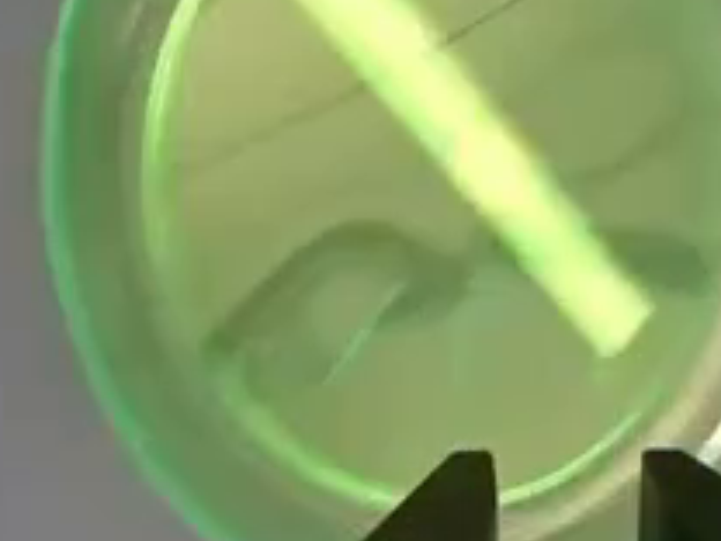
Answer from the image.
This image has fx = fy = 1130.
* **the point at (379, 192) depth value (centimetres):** 19.1
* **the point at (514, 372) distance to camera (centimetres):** 20.5
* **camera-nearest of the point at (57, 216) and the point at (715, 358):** point at (57, 216)
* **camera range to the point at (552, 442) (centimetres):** 20.8
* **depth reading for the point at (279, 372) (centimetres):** 18.5
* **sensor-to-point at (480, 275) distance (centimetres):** 20.0
